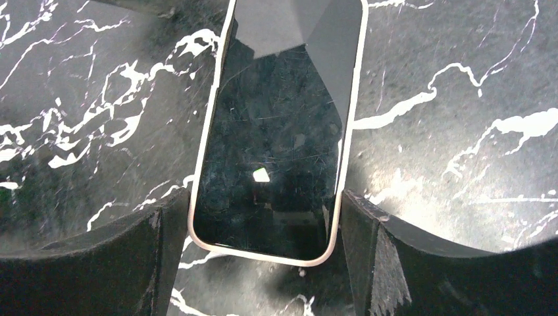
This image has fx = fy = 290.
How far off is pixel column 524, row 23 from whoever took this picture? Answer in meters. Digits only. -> 0.146
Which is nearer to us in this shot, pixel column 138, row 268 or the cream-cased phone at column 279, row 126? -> pixel column 138, row 268
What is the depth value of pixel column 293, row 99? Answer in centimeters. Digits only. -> 15.3
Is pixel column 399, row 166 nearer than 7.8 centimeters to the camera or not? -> No.
